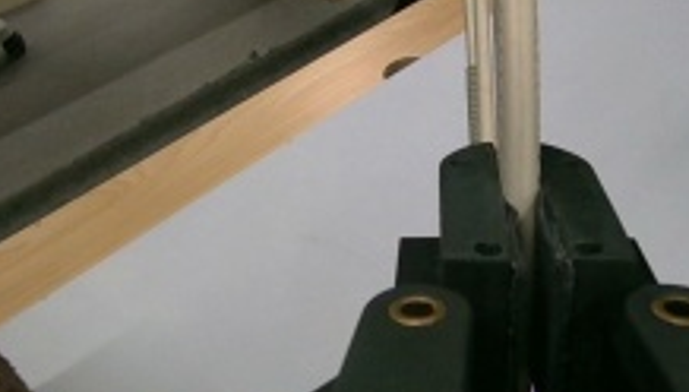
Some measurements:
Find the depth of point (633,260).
0.075 m
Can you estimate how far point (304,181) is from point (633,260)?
0.442 m
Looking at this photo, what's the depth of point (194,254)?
0.480 m
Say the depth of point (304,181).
0.513 m
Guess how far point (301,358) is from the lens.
0.410 m
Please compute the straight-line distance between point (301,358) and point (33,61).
1.675 m
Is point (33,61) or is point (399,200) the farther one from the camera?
point (33,61)
